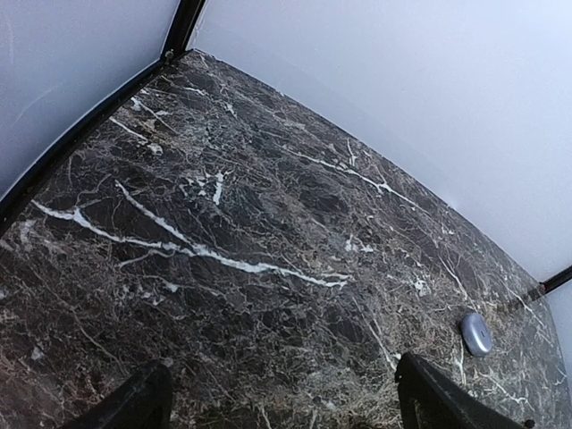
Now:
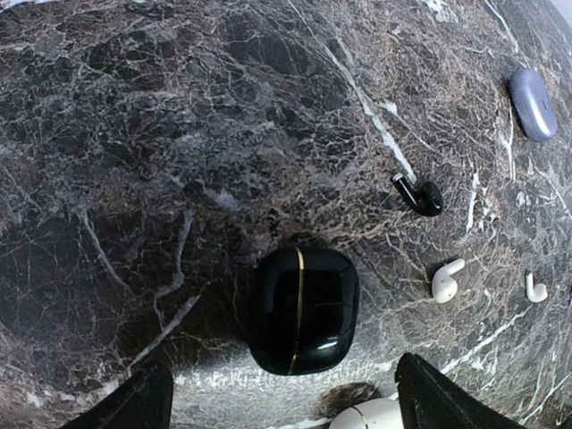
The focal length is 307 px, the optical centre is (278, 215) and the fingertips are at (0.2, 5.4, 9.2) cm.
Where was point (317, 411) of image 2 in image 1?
out of view
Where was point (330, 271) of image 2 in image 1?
out of view
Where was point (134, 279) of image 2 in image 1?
out of view
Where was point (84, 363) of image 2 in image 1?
out of view
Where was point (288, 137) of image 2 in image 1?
[355, 375]
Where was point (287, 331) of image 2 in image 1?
out of view
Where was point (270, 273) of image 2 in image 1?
out of view
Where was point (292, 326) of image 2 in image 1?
out of view
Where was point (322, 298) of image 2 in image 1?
out of view
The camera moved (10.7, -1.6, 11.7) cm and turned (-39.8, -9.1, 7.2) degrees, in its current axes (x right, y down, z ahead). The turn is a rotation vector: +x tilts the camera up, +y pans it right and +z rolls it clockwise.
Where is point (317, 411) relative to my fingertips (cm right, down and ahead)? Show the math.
In image 1: out of view, so can't triangulate
Depth ≈ 13.4 cm
Right of the camera ≈ 2.0 cm
Down from the camera ≈ 10.0 cm
Offset = (right, down, depth) − fingertips = (2.0, 10.0, 13.4) − (0.2, 5.4, 9.2) = (1.8, 4.6, 4.2) cm
Between the fingers? no
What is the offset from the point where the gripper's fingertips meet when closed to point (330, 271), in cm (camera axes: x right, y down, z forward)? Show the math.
In image 1: out of view, so can't triangulate
Depth ≈ 11.2 cm
Right of the camera = (x − centre x) × depth / focal length = (330 − 278) × 11.2 / 307 = 1.9 cm
Down from the camera = (y − centre y) × depth / focal length = (271 − 215) × 11.2 / 307 = 2.0 cm
Offset = (right, down, depth) − fingertips = (1.9, 2.0, 11.2) − (0.2, 5.4, 9.2) = (1.7, -3.4, 2.0) cm
Between the fingers? no
